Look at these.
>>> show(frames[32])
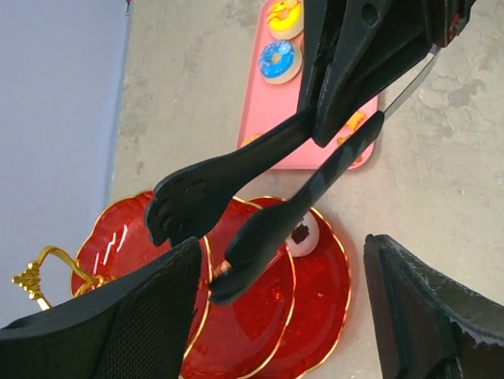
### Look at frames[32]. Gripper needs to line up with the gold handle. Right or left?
left

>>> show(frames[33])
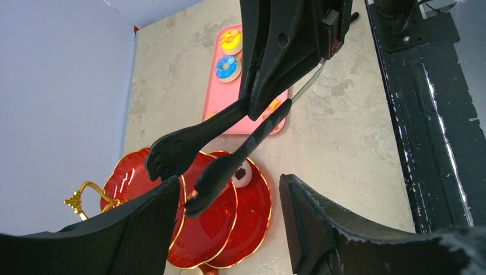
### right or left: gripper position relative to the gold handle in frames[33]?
right

